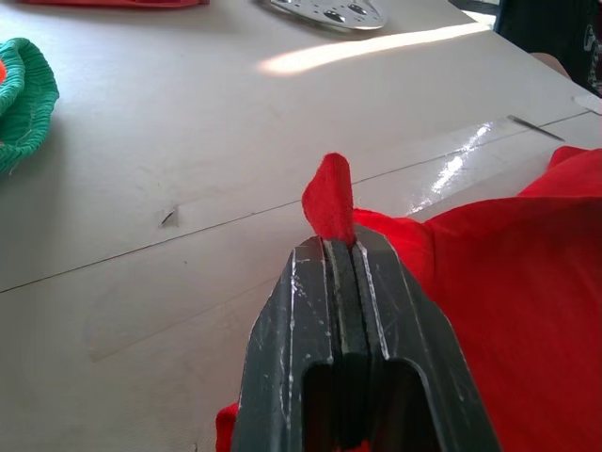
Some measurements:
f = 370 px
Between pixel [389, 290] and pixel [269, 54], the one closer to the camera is pixel [389, 290].
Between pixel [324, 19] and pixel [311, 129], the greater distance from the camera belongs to pixel [324, 19].
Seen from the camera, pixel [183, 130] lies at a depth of two hundred sixteen millimetres.
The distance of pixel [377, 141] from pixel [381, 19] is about two hundred seventy-two millimetres.
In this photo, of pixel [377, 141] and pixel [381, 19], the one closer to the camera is pixel [377, 141].
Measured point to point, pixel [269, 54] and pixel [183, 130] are one hundred forty-four millimetres apart.
